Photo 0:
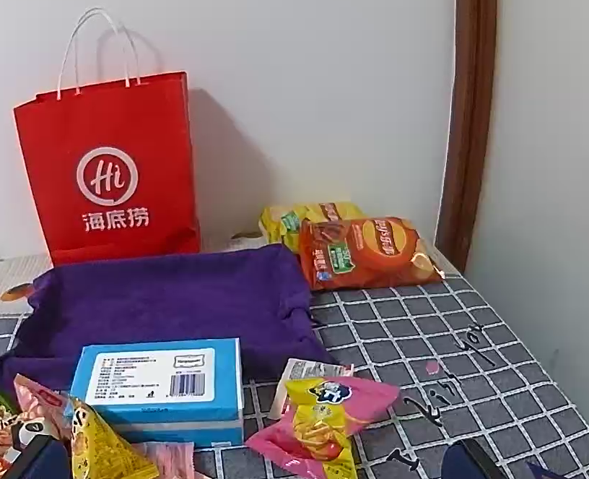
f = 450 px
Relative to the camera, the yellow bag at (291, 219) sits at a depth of 666 mm.
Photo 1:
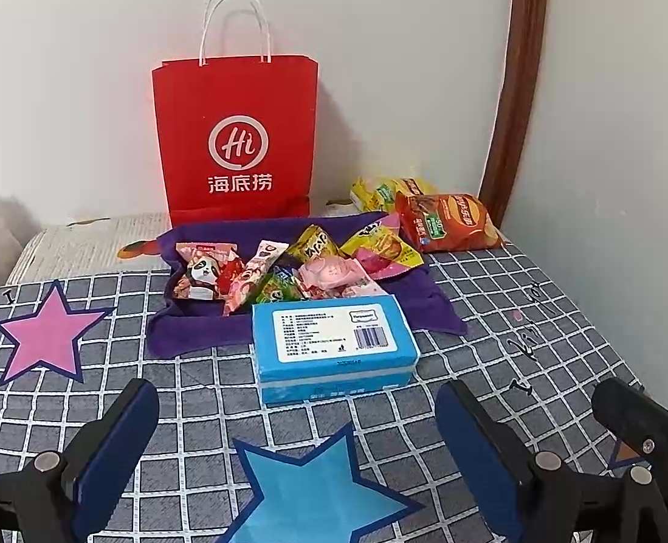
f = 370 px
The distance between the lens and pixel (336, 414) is 348 mm.
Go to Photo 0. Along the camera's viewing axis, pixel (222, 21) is 611 mm out.
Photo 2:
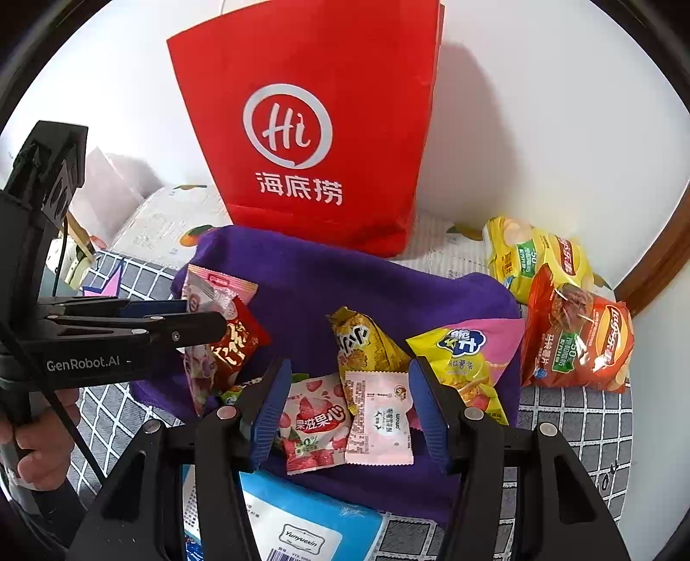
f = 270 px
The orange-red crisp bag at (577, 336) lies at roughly 188 mm from the camera.
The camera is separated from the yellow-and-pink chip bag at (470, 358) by 171 mm.
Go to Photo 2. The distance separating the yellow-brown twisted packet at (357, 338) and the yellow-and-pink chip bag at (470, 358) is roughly 83 mm.
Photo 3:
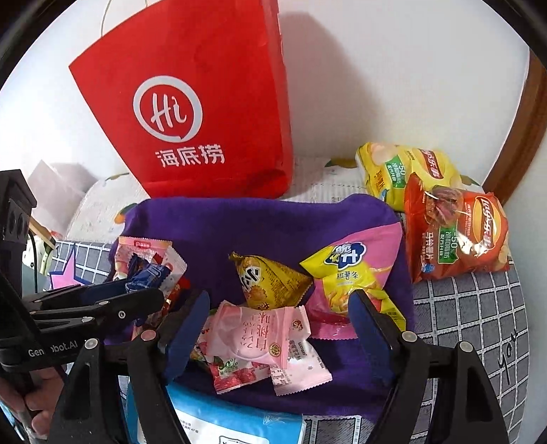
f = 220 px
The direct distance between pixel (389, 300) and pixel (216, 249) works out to 194 mm.
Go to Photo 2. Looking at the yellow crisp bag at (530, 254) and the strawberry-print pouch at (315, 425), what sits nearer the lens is the strawberry-print pouch.
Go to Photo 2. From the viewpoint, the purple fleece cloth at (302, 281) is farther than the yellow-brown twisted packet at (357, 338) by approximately 85 mm.
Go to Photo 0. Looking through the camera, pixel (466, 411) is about 400 mm away.
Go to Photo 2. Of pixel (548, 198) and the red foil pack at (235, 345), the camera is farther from pixel (548, 198).
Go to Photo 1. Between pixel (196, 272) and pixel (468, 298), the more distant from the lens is pixel (468, 298).
